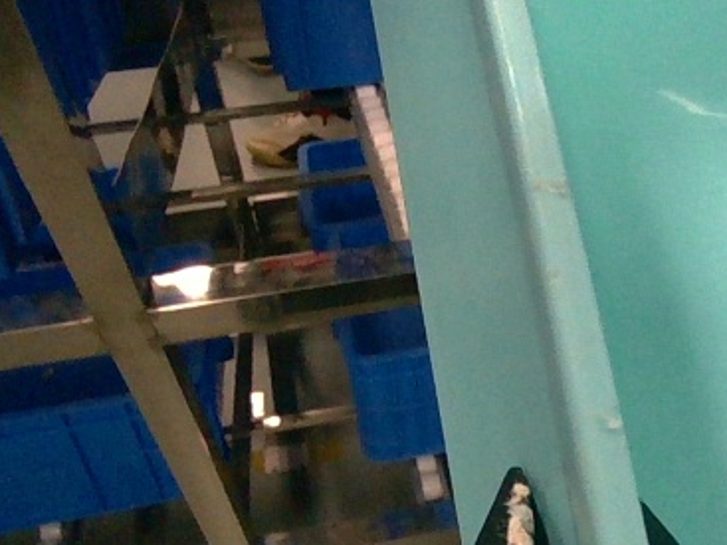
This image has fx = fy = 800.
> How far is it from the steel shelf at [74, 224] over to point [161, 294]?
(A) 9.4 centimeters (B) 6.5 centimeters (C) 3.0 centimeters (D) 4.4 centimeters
A
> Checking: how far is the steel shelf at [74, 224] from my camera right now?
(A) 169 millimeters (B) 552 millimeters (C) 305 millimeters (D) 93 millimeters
B
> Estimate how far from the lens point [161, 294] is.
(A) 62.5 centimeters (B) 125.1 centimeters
A
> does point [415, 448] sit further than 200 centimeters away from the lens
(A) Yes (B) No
B
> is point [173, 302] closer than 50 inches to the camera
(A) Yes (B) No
A
